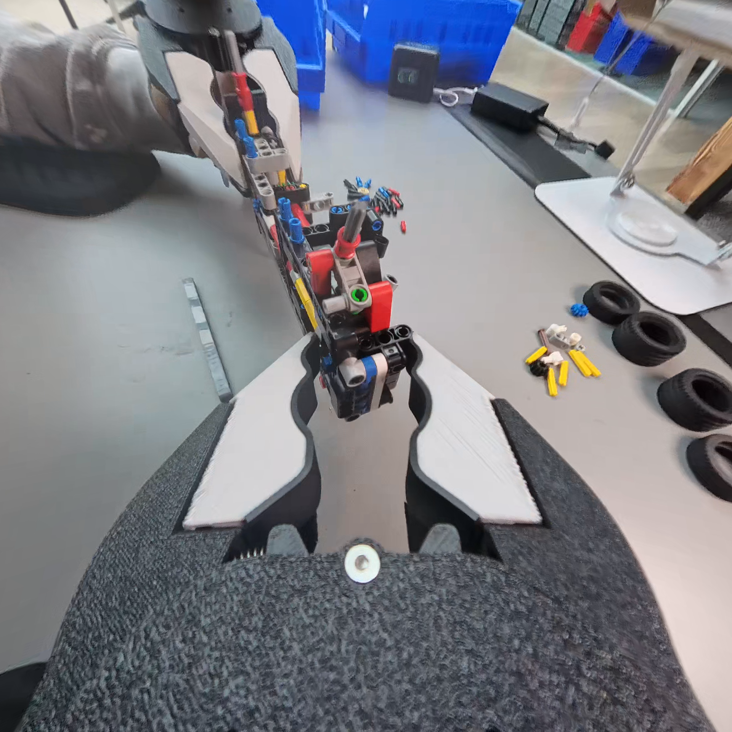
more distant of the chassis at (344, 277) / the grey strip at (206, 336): The grey strip.
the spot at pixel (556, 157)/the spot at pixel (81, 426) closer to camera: The spot at pixel (81, 426).
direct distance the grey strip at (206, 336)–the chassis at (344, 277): 162 mm.
